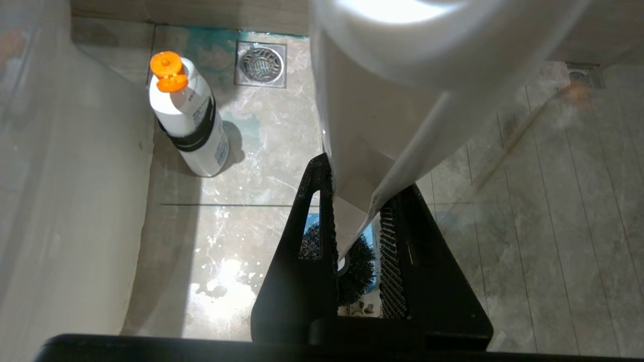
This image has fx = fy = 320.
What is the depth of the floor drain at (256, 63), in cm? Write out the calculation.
True size ≈ 9.8 cm
Endpoints: (236, 62), (286, 66)
Apparent size = √((286 - 236)² + (66 - 62)²) = 50 px
Depth = focal length · true size / apparent size = 320 · 9.8 / 50 = 62.7 cm
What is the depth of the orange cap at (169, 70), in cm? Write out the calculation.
True size ≈ 2.8 cm
Endpoints: (156, 75), (183, 66)
Apparent size = √((183 - 156)² + (75 - 66)²) = 28 px
Depth = focal length · true size / apparent size = 320 · 2.8 / 28 = 32.0 cm
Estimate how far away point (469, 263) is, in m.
0.582
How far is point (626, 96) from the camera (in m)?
0.739
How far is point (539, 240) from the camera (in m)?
0.613
